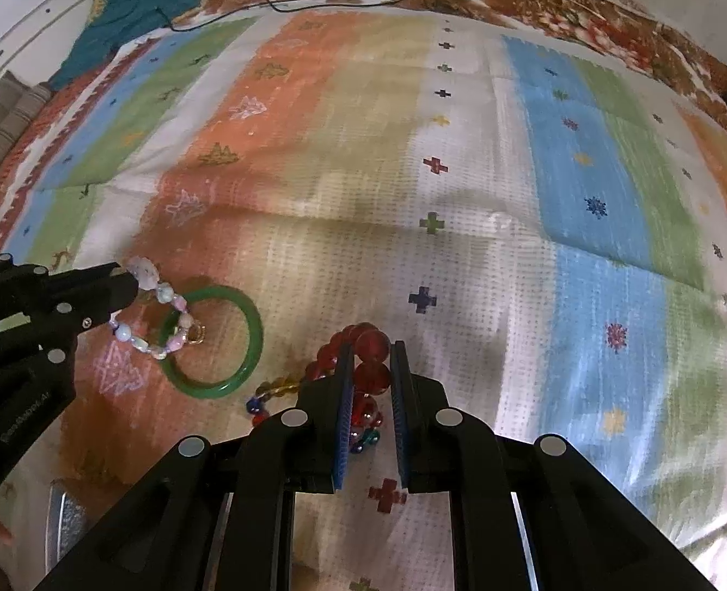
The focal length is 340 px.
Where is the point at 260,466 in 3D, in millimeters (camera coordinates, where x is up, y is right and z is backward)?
(-37, -22, -64)

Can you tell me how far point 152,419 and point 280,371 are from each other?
0.316 ft

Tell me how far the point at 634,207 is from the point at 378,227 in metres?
0.238

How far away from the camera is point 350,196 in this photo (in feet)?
0.751

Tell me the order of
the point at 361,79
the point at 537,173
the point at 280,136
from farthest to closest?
the point at 361,79 > the point at 280,136 > the point at 537,173

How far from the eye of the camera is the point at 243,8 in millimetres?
421

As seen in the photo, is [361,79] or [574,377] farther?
[361,79]

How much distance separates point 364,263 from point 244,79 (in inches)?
10.94

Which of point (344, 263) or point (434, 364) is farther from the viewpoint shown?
point (344, 263)

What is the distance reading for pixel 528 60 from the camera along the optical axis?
1.047 ft

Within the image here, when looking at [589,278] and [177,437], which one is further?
[589,278]

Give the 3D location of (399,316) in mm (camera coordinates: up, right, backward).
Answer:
(-12, 21, -195)

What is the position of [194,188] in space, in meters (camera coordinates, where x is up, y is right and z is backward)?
(0.086, -0.140, -0.242)

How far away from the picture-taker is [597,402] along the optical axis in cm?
16.5

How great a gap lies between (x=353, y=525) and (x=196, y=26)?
0.741 m

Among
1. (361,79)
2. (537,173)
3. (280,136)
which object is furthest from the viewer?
(361,79)

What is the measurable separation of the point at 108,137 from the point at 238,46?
213 millimetres

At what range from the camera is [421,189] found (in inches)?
8.97

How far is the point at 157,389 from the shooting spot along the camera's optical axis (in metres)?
0.182

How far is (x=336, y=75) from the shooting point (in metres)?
0.298

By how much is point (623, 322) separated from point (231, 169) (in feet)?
1.066

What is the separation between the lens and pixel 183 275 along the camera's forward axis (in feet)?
0.697

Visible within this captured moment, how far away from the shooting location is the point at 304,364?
0.620 ft
